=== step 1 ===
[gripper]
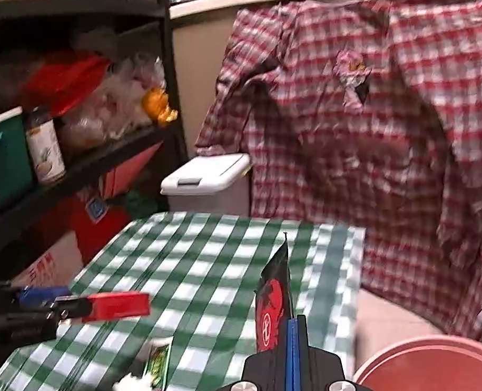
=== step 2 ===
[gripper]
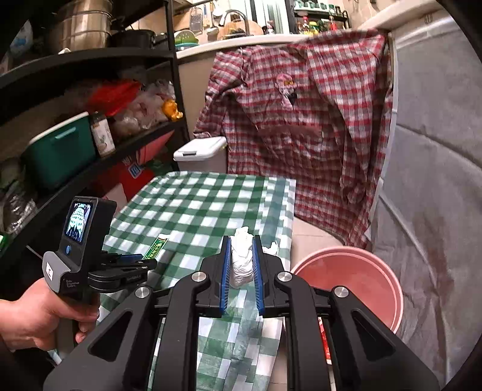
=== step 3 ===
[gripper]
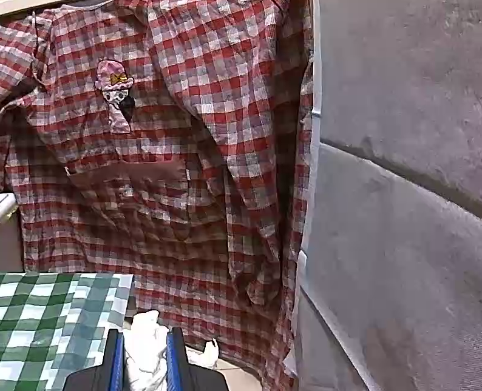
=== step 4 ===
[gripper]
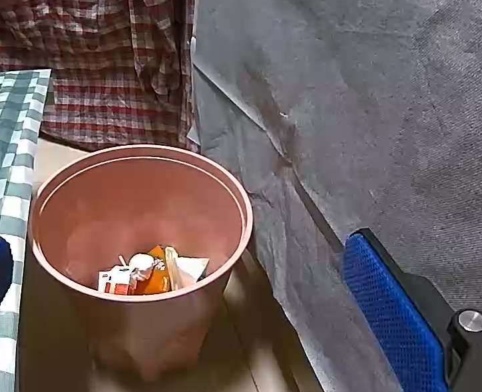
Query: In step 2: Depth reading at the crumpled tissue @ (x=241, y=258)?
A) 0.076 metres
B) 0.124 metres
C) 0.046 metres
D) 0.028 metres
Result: B
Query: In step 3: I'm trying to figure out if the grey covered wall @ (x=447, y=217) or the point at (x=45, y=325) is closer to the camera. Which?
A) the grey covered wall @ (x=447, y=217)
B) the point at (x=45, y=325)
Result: A
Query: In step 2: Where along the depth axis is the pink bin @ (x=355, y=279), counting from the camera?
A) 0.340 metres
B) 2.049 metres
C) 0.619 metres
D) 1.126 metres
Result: A
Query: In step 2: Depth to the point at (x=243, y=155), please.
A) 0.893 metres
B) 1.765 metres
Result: A
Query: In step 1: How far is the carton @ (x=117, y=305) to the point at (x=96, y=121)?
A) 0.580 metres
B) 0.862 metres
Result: A
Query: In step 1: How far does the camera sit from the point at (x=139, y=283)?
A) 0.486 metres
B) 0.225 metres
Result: A
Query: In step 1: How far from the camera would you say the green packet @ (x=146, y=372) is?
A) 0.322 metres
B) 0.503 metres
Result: A
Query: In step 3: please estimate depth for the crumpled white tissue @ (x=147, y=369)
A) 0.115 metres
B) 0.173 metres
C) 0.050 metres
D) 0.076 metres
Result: A
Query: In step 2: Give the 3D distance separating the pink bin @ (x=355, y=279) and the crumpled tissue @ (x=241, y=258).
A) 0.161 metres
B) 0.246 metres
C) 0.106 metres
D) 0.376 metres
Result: D
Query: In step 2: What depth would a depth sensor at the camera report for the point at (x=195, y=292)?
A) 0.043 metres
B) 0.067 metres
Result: B
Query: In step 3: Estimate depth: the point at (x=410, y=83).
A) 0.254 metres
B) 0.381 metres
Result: A
